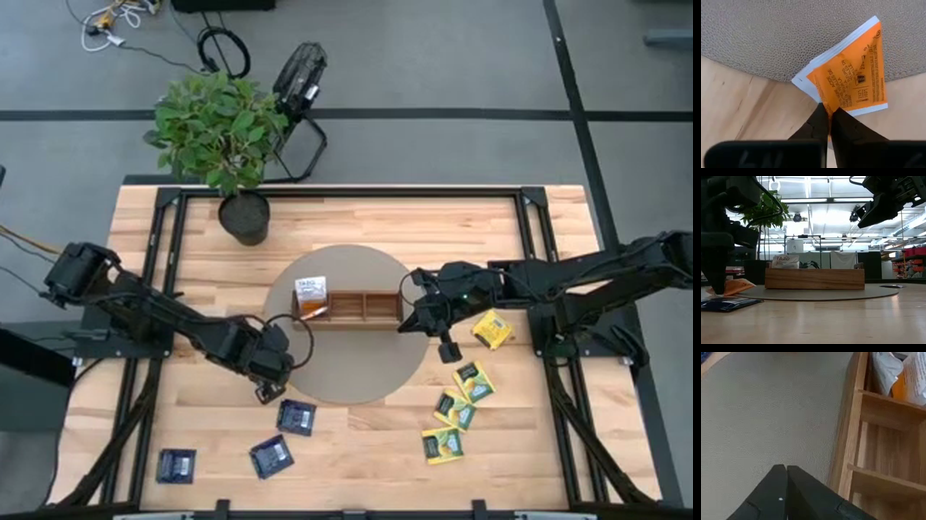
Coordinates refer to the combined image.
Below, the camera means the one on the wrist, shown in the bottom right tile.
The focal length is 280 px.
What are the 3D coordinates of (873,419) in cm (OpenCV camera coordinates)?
(5.7, -1.6, 29.1)

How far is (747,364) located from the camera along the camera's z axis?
32.0 centimetres

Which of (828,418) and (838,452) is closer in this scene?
(838,452)

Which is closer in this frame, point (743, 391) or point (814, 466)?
point (814, 466)

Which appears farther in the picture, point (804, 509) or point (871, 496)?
point (871, 496)

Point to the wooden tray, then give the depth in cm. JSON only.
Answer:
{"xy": [886, 448], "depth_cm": 29.1}

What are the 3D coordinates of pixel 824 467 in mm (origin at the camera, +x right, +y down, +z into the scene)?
(9, 30, 275)

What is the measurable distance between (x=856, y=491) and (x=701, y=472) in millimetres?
139

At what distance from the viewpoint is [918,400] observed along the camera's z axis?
278 millimetres

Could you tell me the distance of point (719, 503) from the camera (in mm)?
235

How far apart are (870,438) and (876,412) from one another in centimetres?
2.7

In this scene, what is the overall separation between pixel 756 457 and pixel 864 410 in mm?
113

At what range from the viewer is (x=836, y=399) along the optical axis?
0.32 m

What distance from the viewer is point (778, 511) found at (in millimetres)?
68

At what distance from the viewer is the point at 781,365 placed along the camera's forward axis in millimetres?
330

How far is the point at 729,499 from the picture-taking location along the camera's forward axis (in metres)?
0.24

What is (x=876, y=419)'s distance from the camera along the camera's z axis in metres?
0.29

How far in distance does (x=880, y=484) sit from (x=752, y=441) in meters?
0.12
